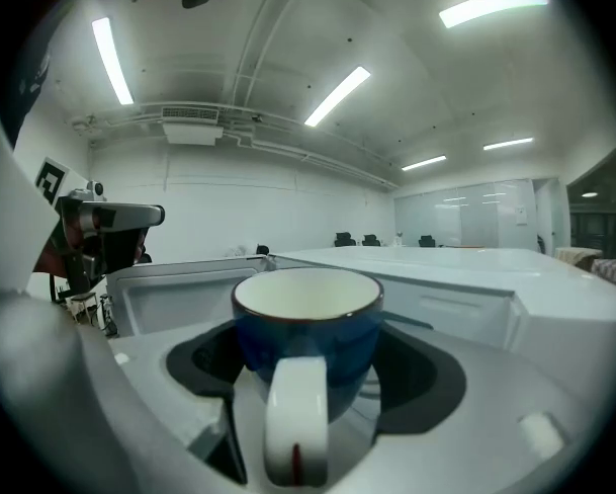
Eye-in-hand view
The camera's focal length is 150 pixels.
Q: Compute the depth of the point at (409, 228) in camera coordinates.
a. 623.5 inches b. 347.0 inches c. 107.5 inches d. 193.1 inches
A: d
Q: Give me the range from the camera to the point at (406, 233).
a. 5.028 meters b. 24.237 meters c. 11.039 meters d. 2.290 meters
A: a
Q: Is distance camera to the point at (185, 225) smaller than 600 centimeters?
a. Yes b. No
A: a
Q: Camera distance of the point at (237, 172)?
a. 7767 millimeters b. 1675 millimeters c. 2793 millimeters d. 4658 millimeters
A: c
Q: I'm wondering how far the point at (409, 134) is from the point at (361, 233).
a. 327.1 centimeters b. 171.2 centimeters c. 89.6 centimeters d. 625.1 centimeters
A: a
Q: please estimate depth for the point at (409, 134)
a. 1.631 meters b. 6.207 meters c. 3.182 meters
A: c
